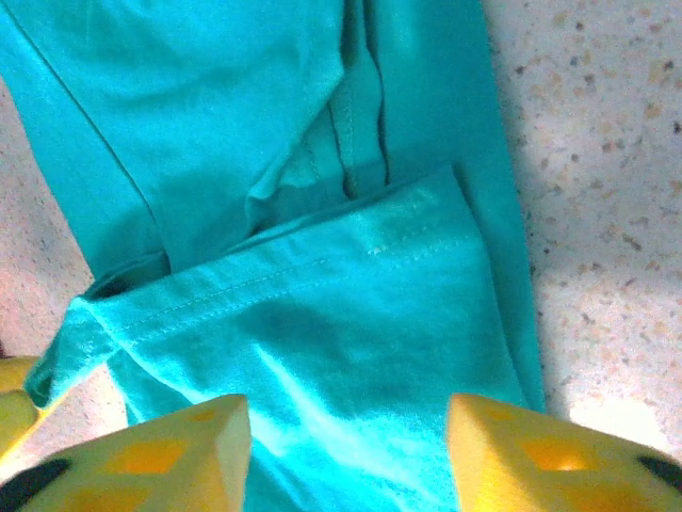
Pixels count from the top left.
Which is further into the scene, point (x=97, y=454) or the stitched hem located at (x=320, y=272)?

stitched hem located at (x=320, y=272)

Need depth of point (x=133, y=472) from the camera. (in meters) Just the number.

0.063

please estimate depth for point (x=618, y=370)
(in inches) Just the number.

4.3

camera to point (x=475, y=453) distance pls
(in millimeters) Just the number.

76

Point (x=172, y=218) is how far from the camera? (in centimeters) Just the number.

16.4

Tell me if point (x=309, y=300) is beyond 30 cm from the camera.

no

